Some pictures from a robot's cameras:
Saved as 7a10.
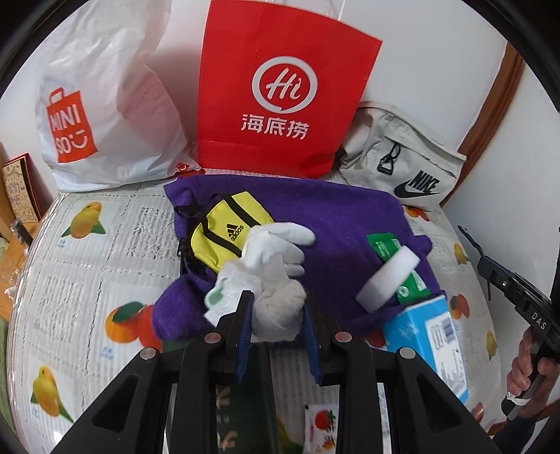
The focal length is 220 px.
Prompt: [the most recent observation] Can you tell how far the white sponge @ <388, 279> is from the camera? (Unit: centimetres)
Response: About 20.7 cm.

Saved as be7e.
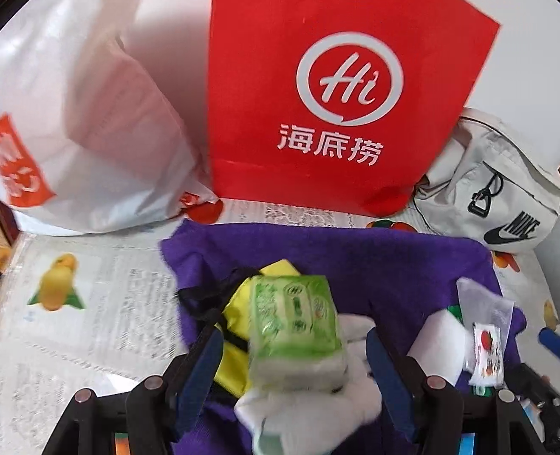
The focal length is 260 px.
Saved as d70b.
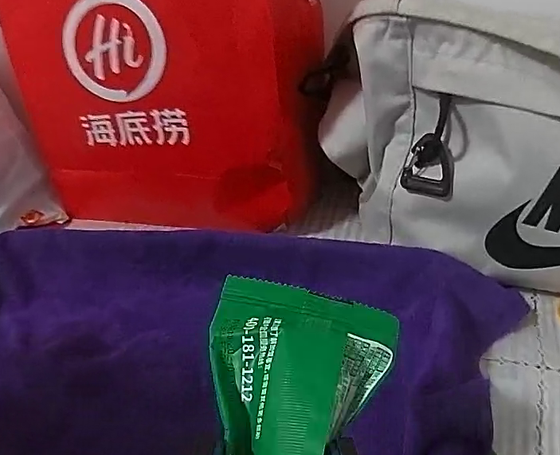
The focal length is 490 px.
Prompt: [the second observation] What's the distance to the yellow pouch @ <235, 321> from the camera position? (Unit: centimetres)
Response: About 17.3 cm.

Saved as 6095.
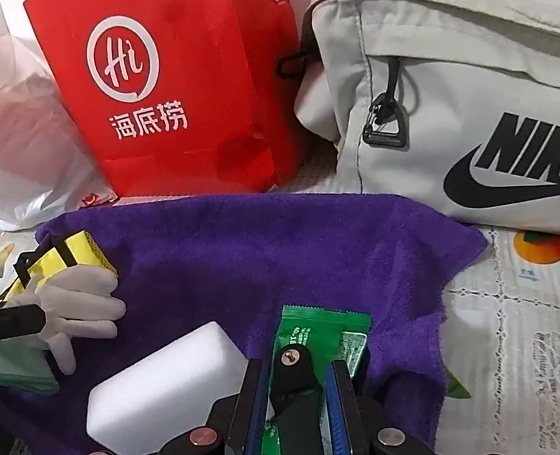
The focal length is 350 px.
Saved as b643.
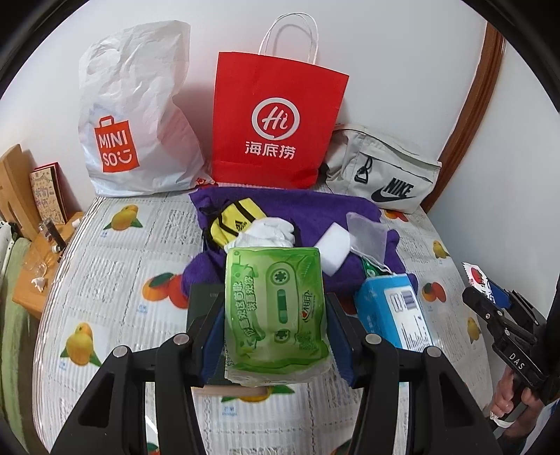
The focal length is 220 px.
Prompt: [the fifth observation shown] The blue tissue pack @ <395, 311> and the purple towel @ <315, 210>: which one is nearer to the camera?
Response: The blue tissue pack.

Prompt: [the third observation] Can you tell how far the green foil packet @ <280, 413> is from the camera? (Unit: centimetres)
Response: About 10.8 cm.

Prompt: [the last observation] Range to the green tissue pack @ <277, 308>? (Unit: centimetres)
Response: About 10.5 cm.

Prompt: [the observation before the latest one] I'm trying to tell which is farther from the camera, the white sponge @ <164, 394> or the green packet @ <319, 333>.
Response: The green packet.

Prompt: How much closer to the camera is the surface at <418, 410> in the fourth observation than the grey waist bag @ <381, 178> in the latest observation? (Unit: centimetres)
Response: 31.0 cm.

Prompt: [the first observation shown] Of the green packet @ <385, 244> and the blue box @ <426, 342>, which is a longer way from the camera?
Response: The green packet.

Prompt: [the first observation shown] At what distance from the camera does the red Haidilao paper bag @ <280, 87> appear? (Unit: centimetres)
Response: About 22.7 cm.

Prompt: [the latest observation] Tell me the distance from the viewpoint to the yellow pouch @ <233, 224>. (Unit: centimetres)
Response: About 33.3 cm.

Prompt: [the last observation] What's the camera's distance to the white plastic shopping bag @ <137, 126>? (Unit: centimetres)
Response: About 23.6 cm.

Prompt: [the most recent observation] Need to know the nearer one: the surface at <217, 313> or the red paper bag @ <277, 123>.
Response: The surface at <217, 313>.

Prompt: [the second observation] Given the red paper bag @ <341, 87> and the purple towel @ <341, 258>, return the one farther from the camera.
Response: The purple towel.

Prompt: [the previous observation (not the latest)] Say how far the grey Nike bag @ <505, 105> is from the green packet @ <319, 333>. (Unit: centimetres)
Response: About 18.6 cm.

